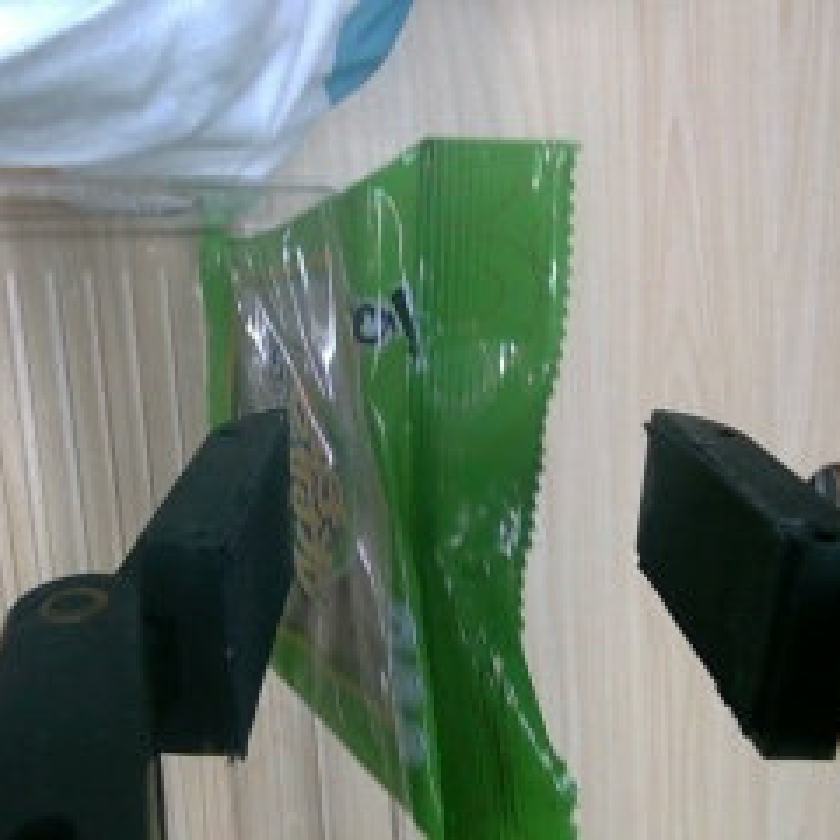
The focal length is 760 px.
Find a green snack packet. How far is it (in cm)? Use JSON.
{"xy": [390, 306], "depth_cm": 10.8}
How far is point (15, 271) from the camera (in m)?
0.213
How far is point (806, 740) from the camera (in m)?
0.077
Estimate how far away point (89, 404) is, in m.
0.224
